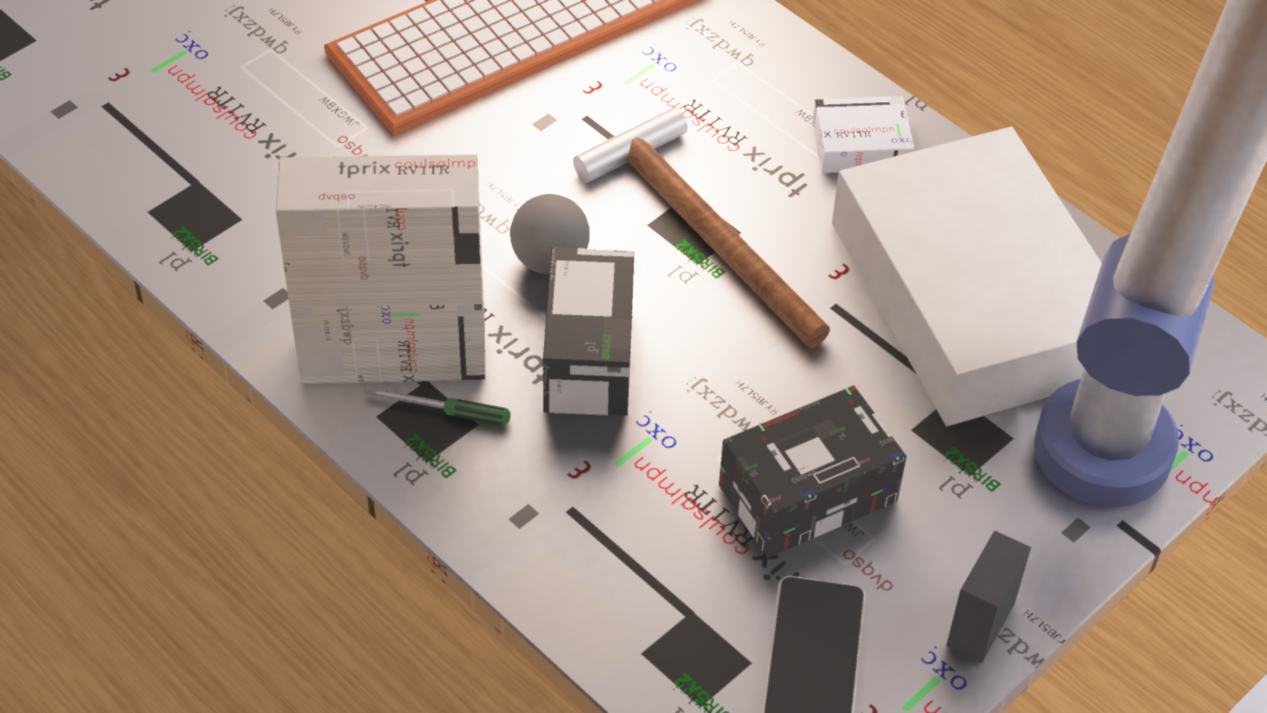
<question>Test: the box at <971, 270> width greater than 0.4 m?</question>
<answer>No.</answer>
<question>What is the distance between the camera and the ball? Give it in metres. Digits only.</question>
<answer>1.90</answer>
